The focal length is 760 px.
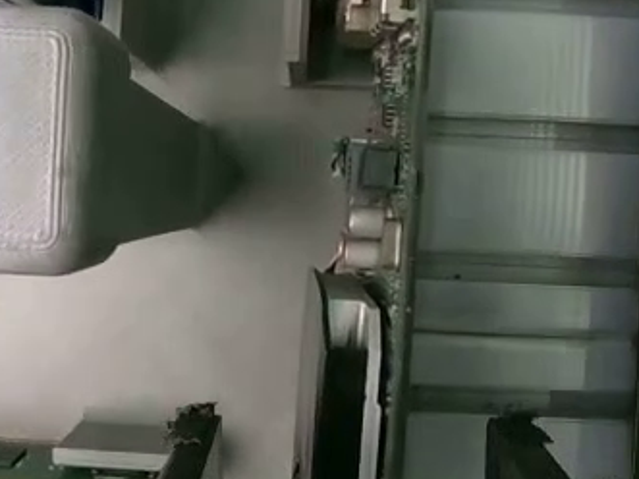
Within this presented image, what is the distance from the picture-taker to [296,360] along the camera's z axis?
22.2cm

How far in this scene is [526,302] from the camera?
22.5cm

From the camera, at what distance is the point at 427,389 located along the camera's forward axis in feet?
0.746

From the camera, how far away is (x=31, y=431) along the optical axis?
22.3cm

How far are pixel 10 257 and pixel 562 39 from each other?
184 mm

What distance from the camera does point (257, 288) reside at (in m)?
0.220

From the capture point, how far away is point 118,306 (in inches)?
8.68

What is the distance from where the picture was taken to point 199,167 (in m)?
0.206

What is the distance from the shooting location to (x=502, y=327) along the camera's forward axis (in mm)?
226

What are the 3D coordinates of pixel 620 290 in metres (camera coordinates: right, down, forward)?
(0.088, 0.015, 0.224)

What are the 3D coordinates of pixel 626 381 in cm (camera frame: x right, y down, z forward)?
(9.0, 4.2, 22.5)

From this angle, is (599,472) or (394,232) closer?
(394,232)

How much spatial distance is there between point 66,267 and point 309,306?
0.090 metres

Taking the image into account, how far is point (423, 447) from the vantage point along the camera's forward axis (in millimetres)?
229

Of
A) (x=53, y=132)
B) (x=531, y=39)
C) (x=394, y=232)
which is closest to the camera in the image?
(x=53, y=132)

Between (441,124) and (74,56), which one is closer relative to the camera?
(74,56)

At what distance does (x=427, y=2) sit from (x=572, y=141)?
0.313 ft

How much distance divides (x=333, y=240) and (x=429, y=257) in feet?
0.096

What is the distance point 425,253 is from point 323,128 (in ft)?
0.156

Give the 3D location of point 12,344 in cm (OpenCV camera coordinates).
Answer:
(-8.9, 3.1, 22.1)

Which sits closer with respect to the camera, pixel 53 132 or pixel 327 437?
pixel 53 132

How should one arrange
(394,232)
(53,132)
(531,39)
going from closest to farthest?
(53,132) < (394,232) < (531,39)

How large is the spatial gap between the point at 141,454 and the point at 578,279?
0.132m
